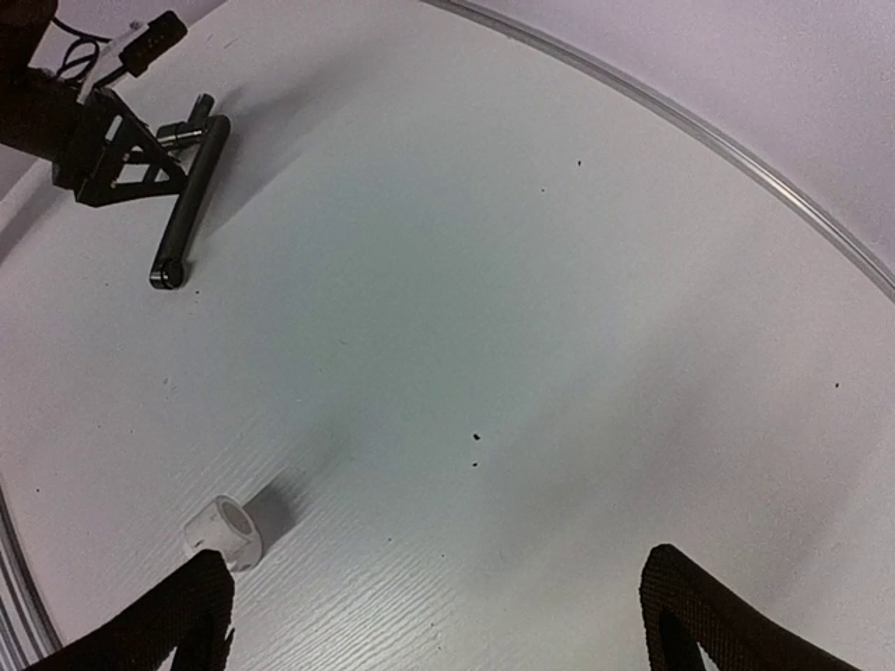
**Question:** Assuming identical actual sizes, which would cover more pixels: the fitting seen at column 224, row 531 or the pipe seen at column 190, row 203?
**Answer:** the fitting

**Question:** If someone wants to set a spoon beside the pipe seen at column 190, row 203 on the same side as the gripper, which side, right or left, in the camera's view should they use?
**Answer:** right

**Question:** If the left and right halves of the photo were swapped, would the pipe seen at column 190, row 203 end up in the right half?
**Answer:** yes

